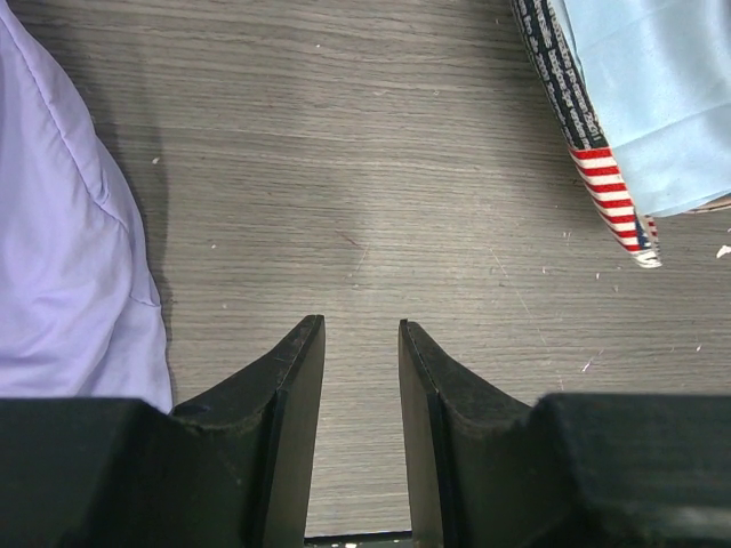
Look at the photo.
1. how far is the point at (210, 123) from the point at (474, 345) in real life
[a] 10 cm
[b] 18 cm
[b]
2. If I'm looking through this camera, how far away is the point at (206, 303)?
[a] 42 cm
[b] 22 cm
[b]
3. From where the camera stands, is the point at (247, 222) or the point at (474, 345) closer?
[a] the point at (474, 345)
[b] the point at (247, 222)
[b]
4. Give me the depth of the point at (200, 341).
[a] 11 cm
[b] 46 cm
[c] 23 cm
[c]
